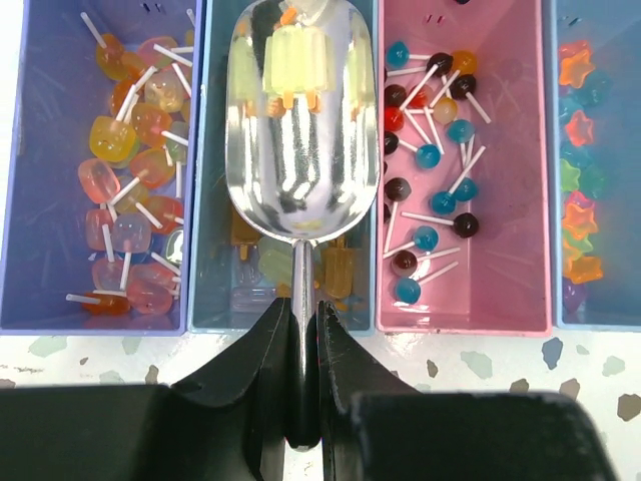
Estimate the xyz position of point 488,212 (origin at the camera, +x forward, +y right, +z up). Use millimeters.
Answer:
(210, 87, 17)

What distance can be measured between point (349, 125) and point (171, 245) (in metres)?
0.126

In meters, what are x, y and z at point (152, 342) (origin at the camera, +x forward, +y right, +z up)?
(0.219, -0.098, -0.056)

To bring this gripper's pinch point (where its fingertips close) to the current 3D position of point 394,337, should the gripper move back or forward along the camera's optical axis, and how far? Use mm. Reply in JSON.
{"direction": "forward", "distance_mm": 78}

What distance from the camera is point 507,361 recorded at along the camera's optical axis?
0.748ft

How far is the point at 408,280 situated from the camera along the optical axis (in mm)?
216

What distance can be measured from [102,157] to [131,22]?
74 mm

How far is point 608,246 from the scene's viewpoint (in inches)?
8.48

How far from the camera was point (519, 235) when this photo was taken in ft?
0.594

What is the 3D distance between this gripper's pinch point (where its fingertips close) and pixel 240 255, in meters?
0.078

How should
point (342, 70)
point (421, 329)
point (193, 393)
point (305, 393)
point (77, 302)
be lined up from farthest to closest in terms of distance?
point (77, 302) → point (421, 329) → point (342, 70) → point (305, 393) → point (193, 393)

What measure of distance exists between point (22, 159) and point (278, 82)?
0.373 ft

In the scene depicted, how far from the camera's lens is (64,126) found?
0.602 ft

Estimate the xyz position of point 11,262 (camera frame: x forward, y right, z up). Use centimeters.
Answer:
(15.5, -12.6, -0.7)

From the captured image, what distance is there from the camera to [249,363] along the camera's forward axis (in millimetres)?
88

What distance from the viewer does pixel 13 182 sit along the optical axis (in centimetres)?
15.6

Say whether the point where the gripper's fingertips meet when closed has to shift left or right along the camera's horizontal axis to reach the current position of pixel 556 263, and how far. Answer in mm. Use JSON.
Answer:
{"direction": "right", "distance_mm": 102}

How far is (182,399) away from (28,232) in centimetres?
17.2

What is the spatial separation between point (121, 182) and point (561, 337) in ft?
0.878

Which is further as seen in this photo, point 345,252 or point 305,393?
point 345,252

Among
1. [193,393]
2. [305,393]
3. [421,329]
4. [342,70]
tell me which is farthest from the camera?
[421,329]

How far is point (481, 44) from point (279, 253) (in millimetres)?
166

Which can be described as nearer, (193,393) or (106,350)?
(193,393)

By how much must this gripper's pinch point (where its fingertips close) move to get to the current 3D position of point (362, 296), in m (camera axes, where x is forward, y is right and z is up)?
(0.023, 0.024, 0.001)

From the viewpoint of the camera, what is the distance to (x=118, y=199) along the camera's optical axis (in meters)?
0.208

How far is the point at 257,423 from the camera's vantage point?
0.204ft
